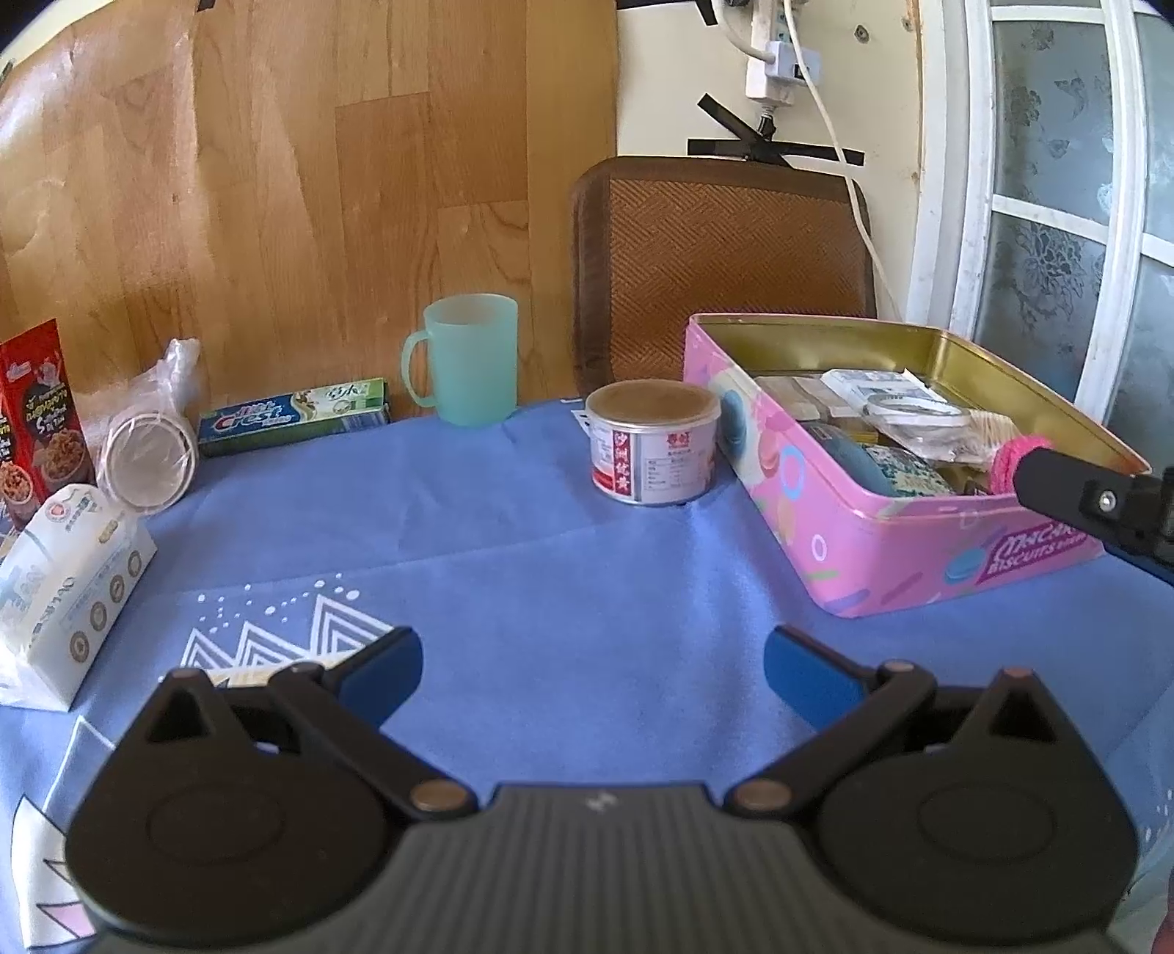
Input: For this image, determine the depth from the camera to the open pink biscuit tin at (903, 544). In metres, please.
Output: 0.23 metres.
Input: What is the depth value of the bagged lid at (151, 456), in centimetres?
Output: 35 centimetres.
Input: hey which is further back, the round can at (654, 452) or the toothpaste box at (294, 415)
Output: The toothpaste box.
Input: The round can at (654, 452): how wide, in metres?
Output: 0.08 metres.
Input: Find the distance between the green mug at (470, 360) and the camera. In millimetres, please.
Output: 446 millimetres.
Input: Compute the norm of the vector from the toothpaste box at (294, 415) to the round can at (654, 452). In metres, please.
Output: 0.35 metres.
